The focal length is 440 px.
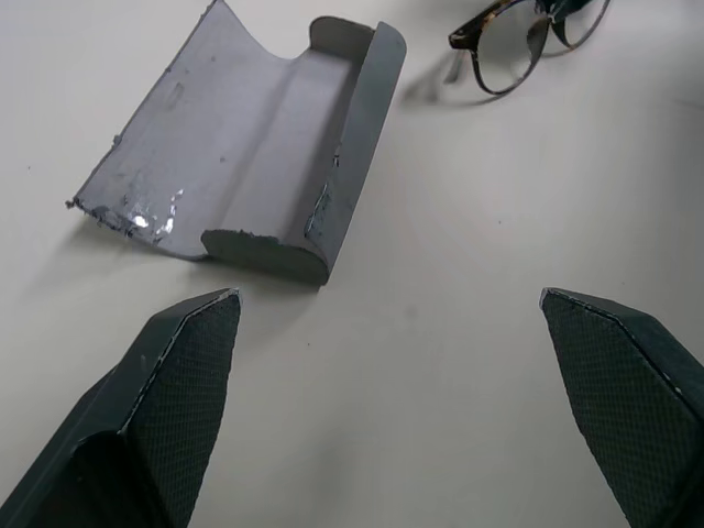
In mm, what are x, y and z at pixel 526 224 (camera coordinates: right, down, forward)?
(83, -19, 207)

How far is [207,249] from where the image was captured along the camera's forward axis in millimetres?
203

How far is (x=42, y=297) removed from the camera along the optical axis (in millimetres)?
206

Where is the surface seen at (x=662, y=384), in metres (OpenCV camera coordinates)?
(0.046, 0.017, 0.063)

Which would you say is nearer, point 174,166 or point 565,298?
point 565,298

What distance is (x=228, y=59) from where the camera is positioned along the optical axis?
0.269 m

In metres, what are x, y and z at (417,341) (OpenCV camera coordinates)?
(0.027, 0.032, 0.182)

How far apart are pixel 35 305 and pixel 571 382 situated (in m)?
0.227

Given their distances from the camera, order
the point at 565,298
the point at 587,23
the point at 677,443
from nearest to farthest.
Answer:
the point at 677,443
the point at 565,298
the point at 587,23

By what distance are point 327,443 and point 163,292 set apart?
107 mm

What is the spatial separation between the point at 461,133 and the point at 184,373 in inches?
8.30

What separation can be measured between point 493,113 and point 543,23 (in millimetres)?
70

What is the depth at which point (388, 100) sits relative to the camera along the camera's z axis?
0.751 feet

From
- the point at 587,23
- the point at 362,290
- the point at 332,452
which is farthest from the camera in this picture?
the point at 587,23

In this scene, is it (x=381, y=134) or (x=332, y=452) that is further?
(x=381, y=134)

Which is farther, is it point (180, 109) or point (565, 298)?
point (180, 109)

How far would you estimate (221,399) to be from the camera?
88mm

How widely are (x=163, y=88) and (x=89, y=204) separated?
78 millimetres

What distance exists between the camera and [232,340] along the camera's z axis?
98mm

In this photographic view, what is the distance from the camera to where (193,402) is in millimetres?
73

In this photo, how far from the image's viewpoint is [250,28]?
30.4cm

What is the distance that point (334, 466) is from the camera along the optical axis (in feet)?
0.492
